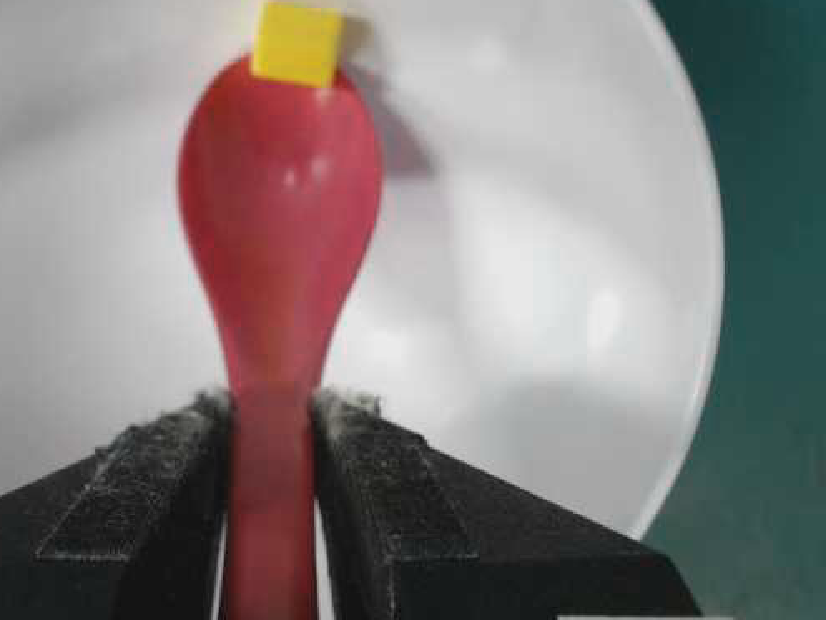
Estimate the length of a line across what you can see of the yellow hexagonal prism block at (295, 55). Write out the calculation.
Real size ≈ 1.4 cm
Opposite edges: (290, 82), (304, 7)
Apparent size = √((304 − 290)² + (82 − 7)²) = 76 px
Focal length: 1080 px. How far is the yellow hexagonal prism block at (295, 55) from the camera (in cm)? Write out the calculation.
Distance = focal length × real size / apparent size = 1080 × 1.4 / 76 = 19.9 cm
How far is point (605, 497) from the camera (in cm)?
18.2
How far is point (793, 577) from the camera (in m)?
0.238
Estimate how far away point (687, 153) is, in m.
0.165
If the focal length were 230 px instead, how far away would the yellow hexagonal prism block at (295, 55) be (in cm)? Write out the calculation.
Distance = focal length × real size / apparent size = 230 × 1.4 / 76 = 4.2 cm
